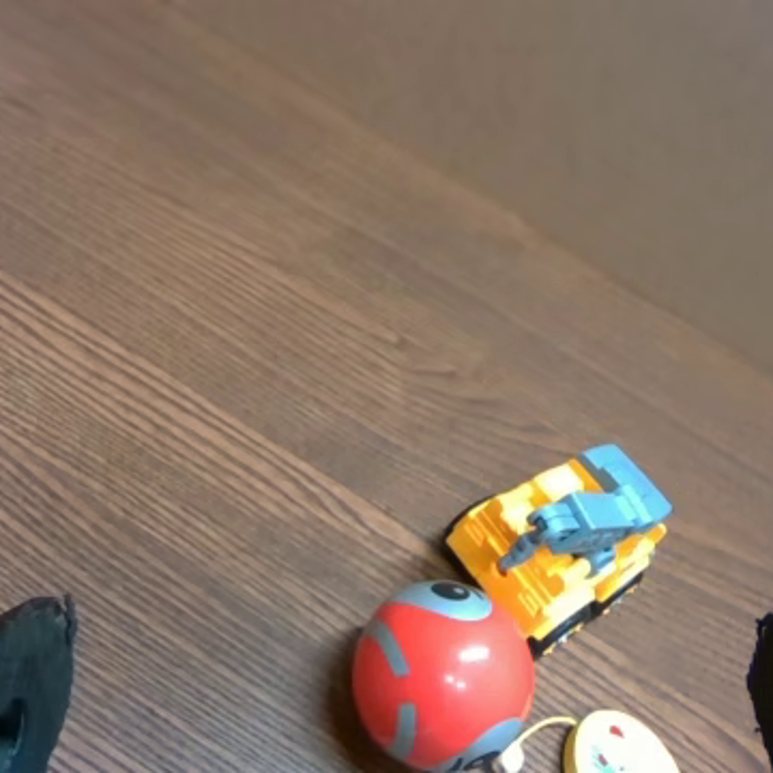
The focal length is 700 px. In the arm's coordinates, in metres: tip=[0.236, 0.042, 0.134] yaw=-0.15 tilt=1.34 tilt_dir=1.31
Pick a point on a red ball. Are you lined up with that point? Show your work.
Red ball: pixel (445, 662)
Where the gripper would land, going straight down: below the picture
Offset right in the picture ~ 0.053 m
Offset up in the picture ~ 0.051 m
Picture right, in the arm's axes = (cos(yaw), sin(yaw)) = (cos(-0.15), sin(-0.15)) = (0.989, -0.149)
Picture up, in the arm's axes = (-sin(yaw), cos(yaw)) = (0.149, 0.989)
Move = offset right * picture right + offset up * picture up = 0.053 * (0.989, -0.149) + 0.051 * (0.149, 0.989) = (0.060, 0.043) m
Target = tip + move = (0.236, 0.042) + (0.060, 0.043) = (0.296, 0.085) m
Distance to move = sqrt(0.060**2 + 0.043**2) = 0.074 m
Lined up (within 0.02 m)? 0.074 >= 0.02, so no
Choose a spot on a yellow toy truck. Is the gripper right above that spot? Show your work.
Yellow toy truck: pixel (555, 540)
Where the gripper would land, going straight down: below the picture
Offset right in the picture ~ 0.080 m
Offset up in the picture ~ 0.087 m
Picture right, in the arm's axes = (cos(yaw), sin(yaw)) = (cos(-0.15), sin(-0.15)) = (0.989, -0.149)
Picture up, in the arm's axes = (-sin(yaw), cos(yaw)) = (0.149, 0.989)
Move = offset right * picture right + offset up * picture up = 0.080 * (0.989, -0.149) + 0.087 * (0.149, 0.989) = (0.092, 0.074) m
Target = tip + move = (0.236, 0.042) + (0.092, 0.074) = (0.328, 0.116) m
Distance to move = sqrt(0.092**2 + 0.074**2) = 0.118 m
Lined up (within 0.02 m)? 0.118 >= 0.02, so no
